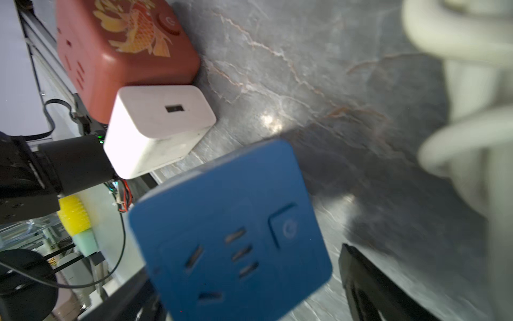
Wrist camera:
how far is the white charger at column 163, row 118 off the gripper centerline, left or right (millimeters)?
55 left

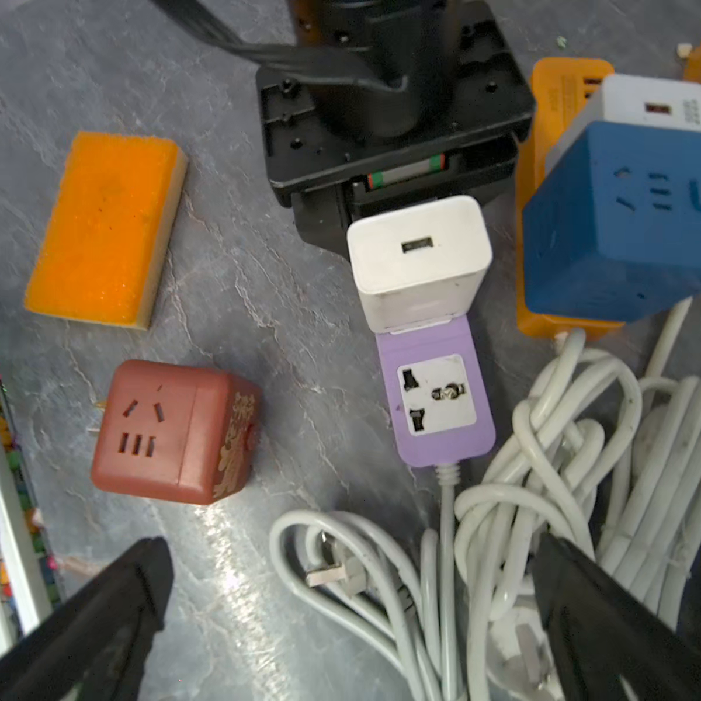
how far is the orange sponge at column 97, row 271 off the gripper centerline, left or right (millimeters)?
151 left

